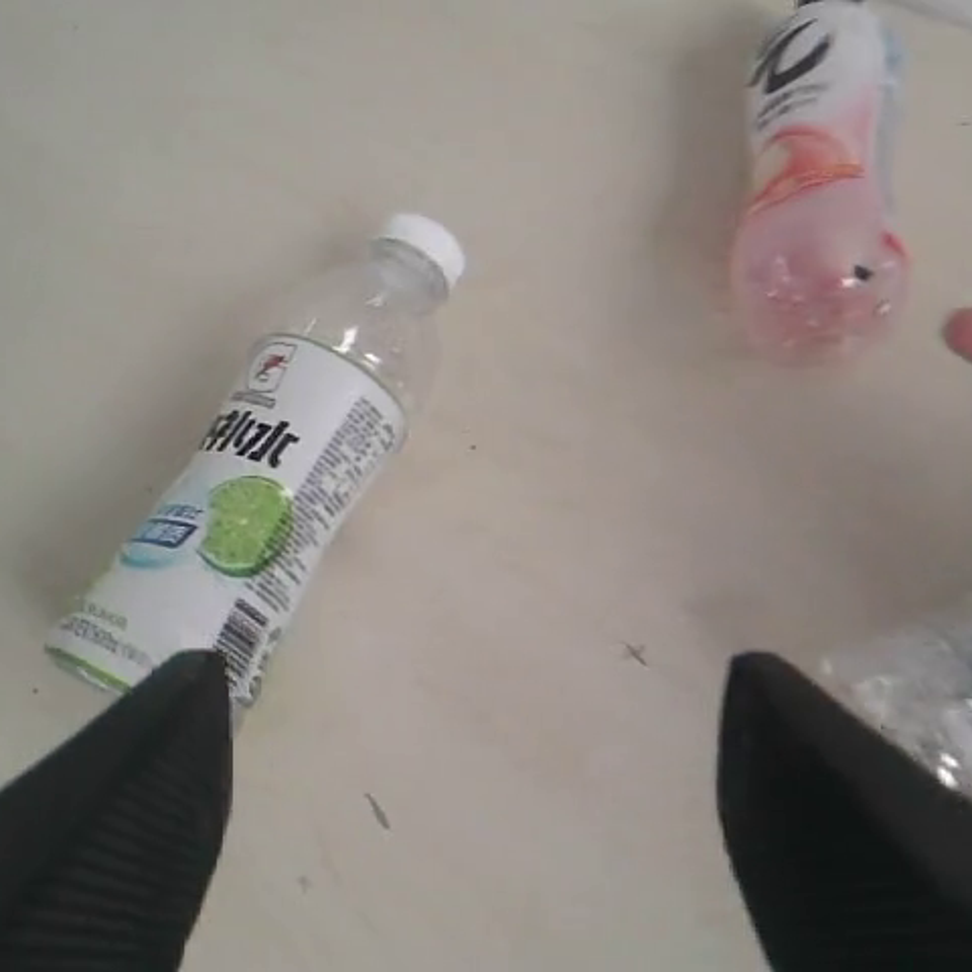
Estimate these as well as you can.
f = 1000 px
Would nudging the white-capped bottle at <213, 572> leftward in the camera's view give it more room from the small white cap at <416, 231>? Format: JSON
Answer:
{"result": "yes"}
Suppose a bug flipped the camera feed horizontally. Would the small white cap at <416, 231> then show up to the left or right of the white-capped bottle at <213, 572>? Format: JSON
Answer:
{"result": "left"}
